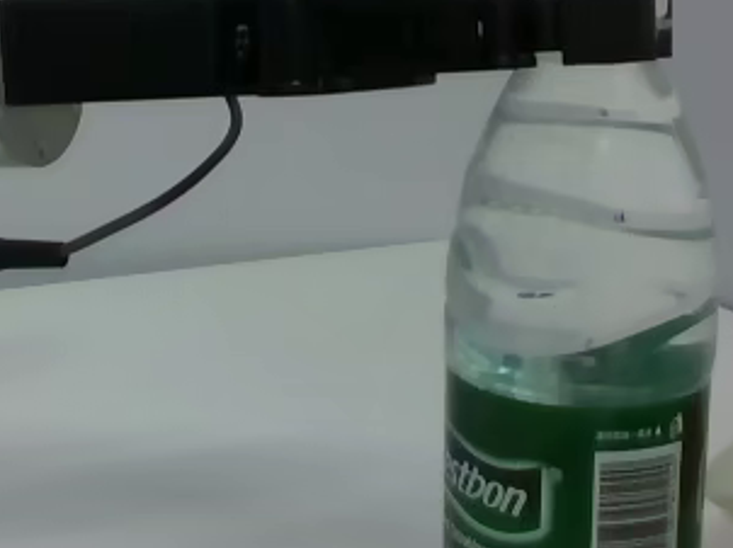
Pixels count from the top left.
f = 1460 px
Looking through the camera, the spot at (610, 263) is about 303 millimeters away.
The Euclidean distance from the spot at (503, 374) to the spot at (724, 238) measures 437 millimeters.
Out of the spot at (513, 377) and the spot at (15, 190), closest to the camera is the spot at (513, 377).
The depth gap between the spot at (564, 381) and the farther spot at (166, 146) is 483 millimeters.
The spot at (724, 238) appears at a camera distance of 721 millimeters.
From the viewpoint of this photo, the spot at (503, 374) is 311 millimeters away.
